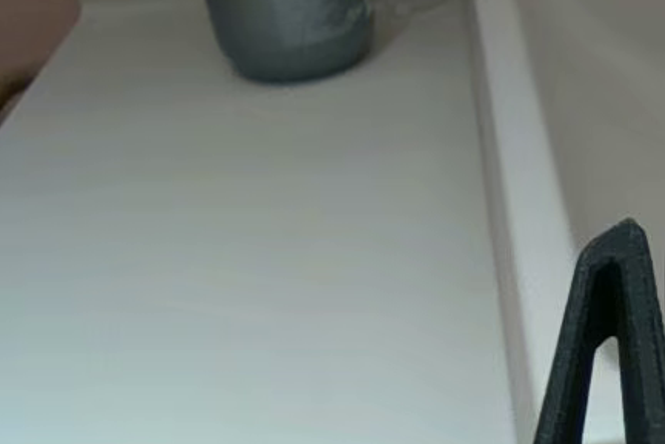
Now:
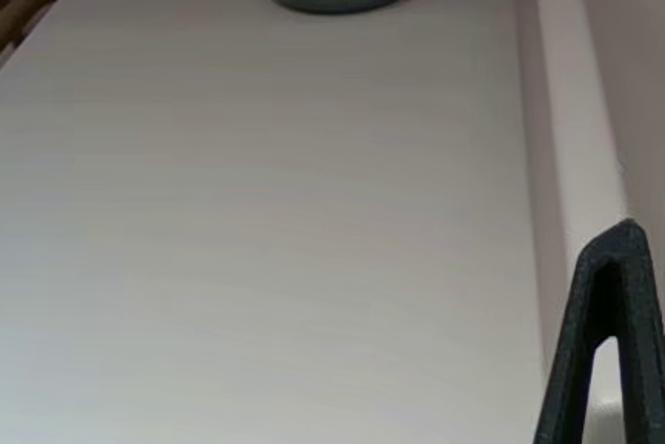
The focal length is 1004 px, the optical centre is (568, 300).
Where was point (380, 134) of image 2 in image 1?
[346, 198]
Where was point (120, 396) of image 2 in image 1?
out of view
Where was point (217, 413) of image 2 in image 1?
out of view
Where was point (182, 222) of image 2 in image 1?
[159, 300]
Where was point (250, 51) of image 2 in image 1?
[215, 126]
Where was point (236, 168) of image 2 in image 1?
[208, 243]
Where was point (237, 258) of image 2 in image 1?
[215, 330]
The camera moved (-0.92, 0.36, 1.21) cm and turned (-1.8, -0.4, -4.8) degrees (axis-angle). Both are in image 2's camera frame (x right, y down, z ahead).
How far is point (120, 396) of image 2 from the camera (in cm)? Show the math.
Same point in image 1: out of view, so can't triangulate
Estimated depth ≈ 27.2 cm
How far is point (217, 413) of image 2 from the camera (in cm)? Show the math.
Same point in image 1: out of view, so can't triangulate
Estimated depth ≈ 26.8 cm
